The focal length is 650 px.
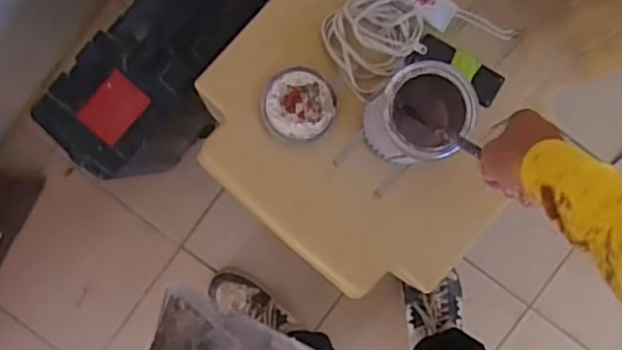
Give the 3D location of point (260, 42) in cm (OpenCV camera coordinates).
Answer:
(-6.5, -16.8, 82.2)

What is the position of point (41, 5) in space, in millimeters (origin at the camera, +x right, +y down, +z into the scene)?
(-506, -319, 1219)

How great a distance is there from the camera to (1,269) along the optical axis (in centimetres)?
128.4

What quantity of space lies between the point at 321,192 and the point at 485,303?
0.60 meters

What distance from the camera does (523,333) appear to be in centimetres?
127.2

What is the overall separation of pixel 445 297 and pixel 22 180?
0.84 m

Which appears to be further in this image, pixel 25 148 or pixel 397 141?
pixel 25 148

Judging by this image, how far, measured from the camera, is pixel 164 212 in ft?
4.22

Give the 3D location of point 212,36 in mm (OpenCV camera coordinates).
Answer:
(-134, -188, 875)

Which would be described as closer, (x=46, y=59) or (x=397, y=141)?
(x=397, y=141)

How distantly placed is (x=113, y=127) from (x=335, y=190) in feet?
1.02

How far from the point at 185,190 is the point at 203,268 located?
159 millimetres

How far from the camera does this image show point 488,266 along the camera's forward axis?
50.12 inches

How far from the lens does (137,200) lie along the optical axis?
1.28 m

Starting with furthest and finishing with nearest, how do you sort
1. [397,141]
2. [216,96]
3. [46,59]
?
1. [46,59]
2. [216,96]
3. [397,141]

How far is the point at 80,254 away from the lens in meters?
1.29

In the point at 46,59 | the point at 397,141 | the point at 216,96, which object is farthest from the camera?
the point at 46,59

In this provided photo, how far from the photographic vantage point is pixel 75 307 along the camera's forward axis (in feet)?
4.22

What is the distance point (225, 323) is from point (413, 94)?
1.452 ft

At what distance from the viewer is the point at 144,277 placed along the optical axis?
1.29 m

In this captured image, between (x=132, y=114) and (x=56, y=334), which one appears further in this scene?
(x=56, y=334)

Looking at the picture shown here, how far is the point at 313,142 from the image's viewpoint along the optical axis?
32.38 inches

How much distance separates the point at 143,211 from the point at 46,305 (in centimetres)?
27.3
